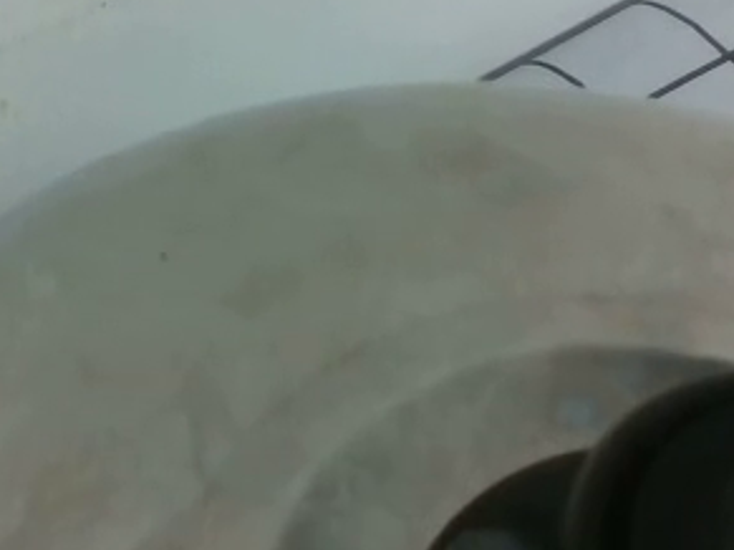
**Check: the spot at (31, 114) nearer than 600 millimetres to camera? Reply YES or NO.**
YES.

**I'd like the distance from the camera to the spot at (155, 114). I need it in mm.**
~384 millimetres.

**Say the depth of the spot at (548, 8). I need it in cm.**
~48.8 centimetres.

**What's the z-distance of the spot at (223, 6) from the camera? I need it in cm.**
~37.6 centimetres.

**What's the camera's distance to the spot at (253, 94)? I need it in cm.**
~40.8 centimetres.

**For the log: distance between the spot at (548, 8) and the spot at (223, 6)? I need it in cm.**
~14.6 centimetres.

